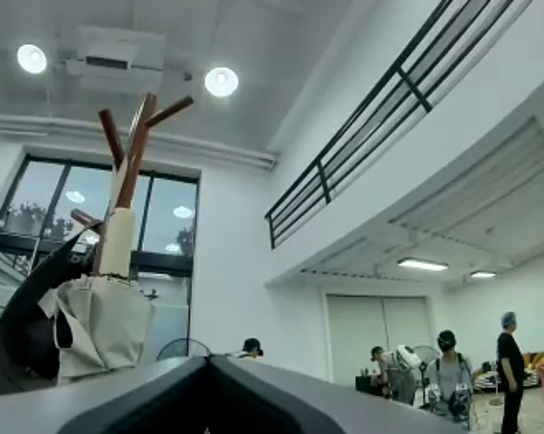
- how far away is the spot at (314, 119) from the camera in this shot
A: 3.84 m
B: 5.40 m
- A: 3.84 m
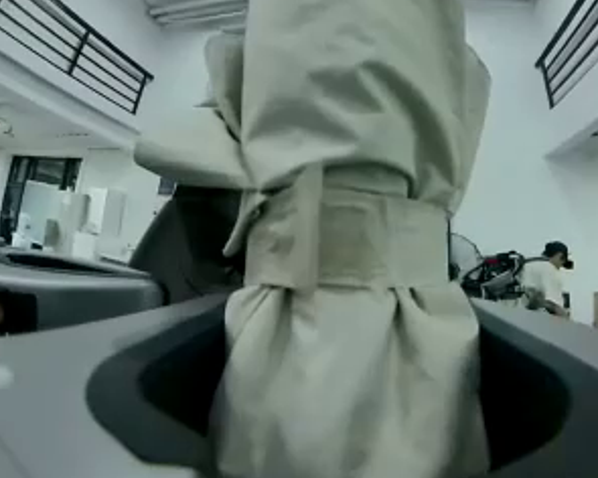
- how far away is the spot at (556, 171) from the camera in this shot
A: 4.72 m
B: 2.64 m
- B: 2.64 m
